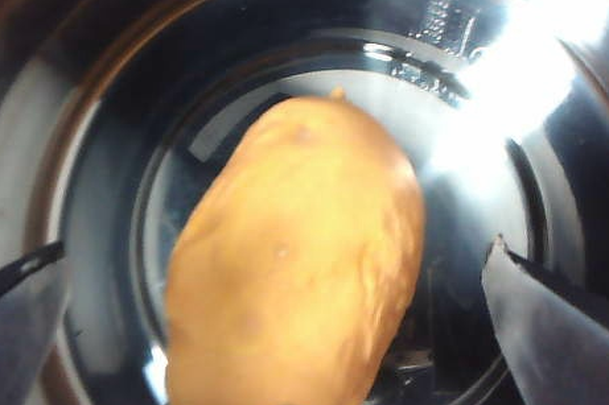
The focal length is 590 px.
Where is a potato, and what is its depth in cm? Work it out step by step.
Position in the image: (295, 264)
Edge pixels: (185, 227), (400, 325)
Size in pixels = √((400 - 185)² + (325 - 227)²) = 236 px
Real size ≈ 5.8 cm
Distance from the camera = focal length × real size / size in pixels = 590 × 5.8 / 236 = 14.5 cm
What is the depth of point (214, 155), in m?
0.210
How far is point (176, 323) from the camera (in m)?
0.141
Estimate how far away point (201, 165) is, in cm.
21.1
